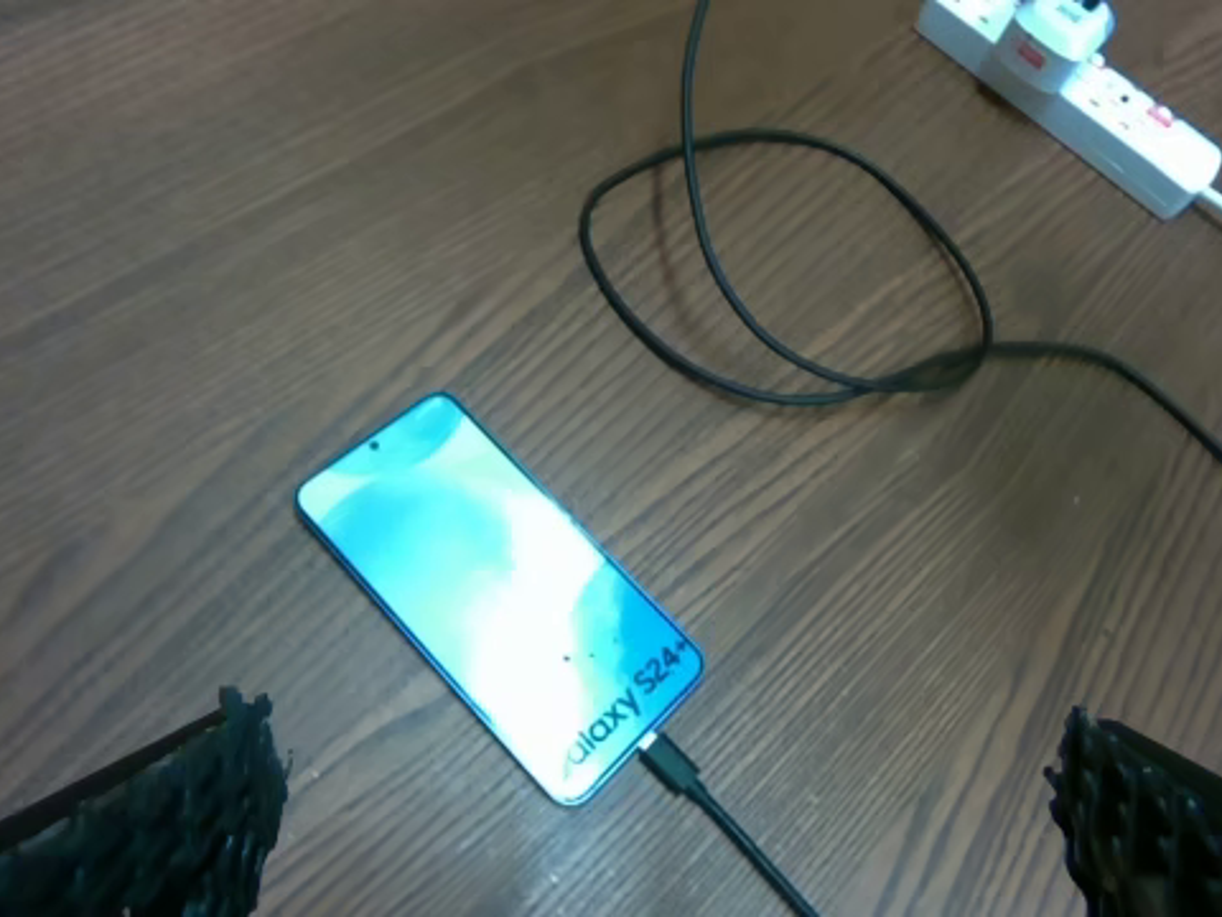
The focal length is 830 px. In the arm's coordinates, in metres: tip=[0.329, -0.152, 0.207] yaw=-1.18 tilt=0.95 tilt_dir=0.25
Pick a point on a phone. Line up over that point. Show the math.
Phone: at (558, 650)
Spot straight below the gripper: (547, 841)
Gap right in the picture: about -0.002 m
Gap up in the picture: about 0.064 m
Picture right, in the arm's axes = (cos(yaw), sin(yaw)) = (cos(-1.18), sin(-1.18)) = (0.381, -0.925)
Picture up, in the arm's axes = (-sin(yaw), cos(yaw)) = (0.925, 0.381)
Move = gap right * picture right + gap up * picture up = -0.002 * (0.381, -0.925) + 0.064 * (0.925, 0.381) = (0.058, 0.026) m
Target = tip + move = (0.329, -0.152) + (0.058, 0.026) = (0.387, -0.126) m
Distance to move = sqrt(0.058^2 + 0.026^2) = 0.064 m
Already lined up (within 0.02 m)? 0.064 >= 0.02, so no
